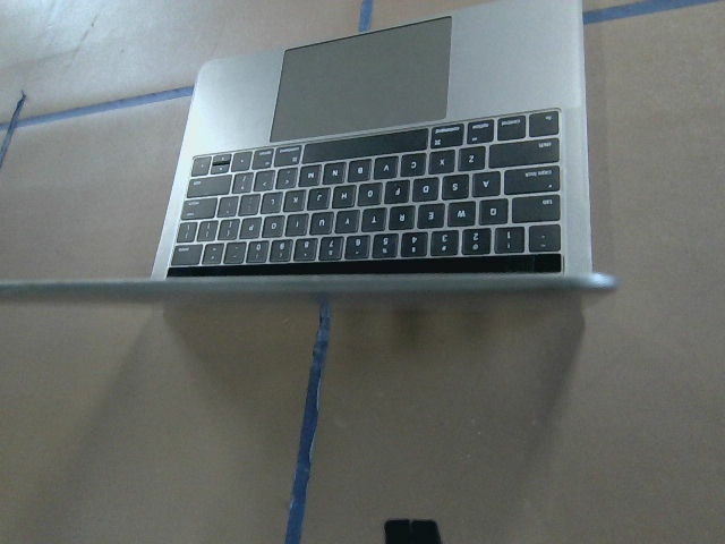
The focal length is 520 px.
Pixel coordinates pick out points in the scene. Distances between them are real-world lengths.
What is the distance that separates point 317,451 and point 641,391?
18.0 cm

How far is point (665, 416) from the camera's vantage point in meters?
0.253

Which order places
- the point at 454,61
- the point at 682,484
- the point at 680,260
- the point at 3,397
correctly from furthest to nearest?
the point at 3,397 → the point at 454,61 → the point at 680,260 → the point at 682,484

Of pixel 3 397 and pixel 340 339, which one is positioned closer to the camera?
pixel 340 339

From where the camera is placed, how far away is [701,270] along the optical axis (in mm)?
268

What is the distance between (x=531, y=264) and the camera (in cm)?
29.2

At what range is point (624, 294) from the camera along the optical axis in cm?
27.8

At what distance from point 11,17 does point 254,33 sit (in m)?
0.388

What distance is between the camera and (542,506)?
0.260 metres

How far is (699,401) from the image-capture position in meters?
0.250

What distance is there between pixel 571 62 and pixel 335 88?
0.163 m

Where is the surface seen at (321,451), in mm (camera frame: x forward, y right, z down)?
(311, -25, 108)

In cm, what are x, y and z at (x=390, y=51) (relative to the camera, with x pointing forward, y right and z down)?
(38.2, 1.9, -16.0)

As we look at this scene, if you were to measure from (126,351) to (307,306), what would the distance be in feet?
0.501

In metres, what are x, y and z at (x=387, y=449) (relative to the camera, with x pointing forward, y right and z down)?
(0.297, 0.014, 0.102)

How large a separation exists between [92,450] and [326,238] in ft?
0.748

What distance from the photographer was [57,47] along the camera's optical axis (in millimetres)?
570

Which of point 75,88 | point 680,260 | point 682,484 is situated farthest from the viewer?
point 75,88

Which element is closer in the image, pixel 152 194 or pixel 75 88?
pixel 152 194

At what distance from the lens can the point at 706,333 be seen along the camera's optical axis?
0.258 meters

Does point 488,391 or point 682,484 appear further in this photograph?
point 488,391

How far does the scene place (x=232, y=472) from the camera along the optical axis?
0.328m

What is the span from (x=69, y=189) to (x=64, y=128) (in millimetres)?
79
